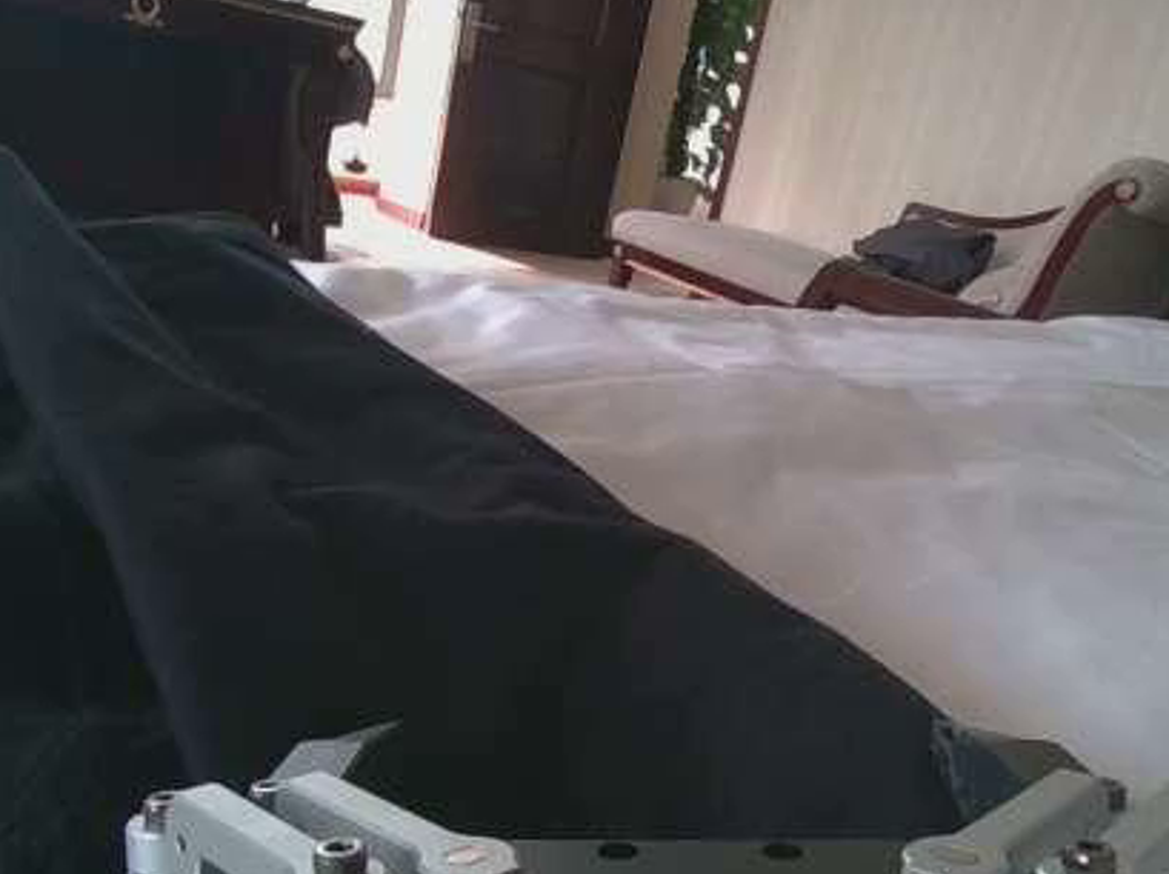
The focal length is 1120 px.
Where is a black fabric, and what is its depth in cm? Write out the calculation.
Location: (933, 252)
Opposite edges: (862, 237), (985, 266)
Apparent size = sqrt((985 - 862)^2 + (266 - 237)^2) = 126 px
Physical size: about 38.4 cm
Distance = focal length * physical size / apparent size = 1120 * 38.4 / 126 = 341.3 cm
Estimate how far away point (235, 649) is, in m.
0.23
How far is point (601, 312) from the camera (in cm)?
70.7
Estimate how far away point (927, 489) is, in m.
0.49
